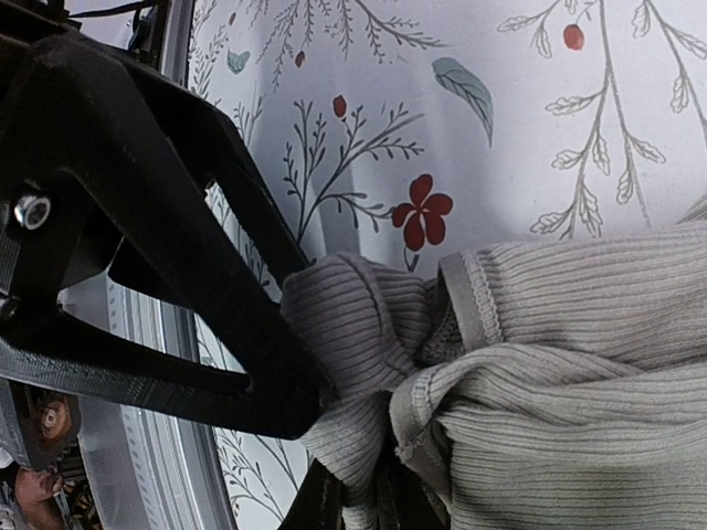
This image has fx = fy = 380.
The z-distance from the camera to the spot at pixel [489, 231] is 3.5 inches.
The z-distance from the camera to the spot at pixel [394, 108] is 4.2 inches.
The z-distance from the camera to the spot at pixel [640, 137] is 2.6 inches.
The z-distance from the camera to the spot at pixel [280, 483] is 5.3 inches.
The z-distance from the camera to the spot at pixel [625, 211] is 2.7 inches.
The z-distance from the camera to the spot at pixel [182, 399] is 2.4 inches.
